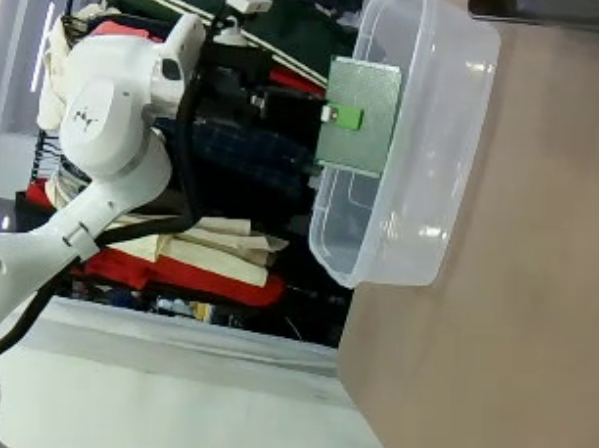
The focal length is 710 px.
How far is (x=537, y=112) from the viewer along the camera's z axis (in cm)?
64.0

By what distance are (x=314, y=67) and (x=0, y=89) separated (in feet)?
15.45

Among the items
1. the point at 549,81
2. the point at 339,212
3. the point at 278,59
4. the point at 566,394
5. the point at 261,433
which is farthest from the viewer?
the point at 261,433

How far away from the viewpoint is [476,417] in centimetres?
62.0

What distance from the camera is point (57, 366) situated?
1837mm

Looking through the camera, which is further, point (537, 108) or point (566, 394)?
point (537, 108)

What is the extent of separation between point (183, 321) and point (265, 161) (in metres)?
0.76

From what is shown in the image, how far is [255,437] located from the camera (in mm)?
1972

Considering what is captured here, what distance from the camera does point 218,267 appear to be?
2032mm

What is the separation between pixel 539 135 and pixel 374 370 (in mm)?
380

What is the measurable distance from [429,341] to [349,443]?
140.4 cm

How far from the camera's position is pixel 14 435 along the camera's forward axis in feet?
6.02

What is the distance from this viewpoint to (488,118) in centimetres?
73.2

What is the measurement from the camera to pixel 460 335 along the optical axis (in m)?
0.69

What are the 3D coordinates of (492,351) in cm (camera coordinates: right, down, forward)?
(18.0, 11.3, 62.8)

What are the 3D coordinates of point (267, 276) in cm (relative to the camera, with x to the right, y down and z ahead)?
(-9.4, 15.6, 208.4)

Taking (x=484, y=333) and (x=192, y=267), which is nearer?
(x=484, y=333)

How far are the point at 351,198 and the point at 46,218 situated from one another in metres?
1.40

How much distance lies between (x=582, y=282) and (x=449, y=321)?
216mm

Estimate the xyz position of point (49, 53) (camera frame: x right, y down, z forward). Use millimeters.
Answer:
(-712, -512, 1936)

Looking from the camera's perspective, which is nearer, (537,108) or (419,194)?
(537,108)

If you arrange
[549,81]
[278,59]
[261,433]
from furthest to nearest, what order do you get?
1. [261,433]
2. [278,59]
3. [549,81]

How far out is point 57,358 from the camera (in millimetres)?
1833
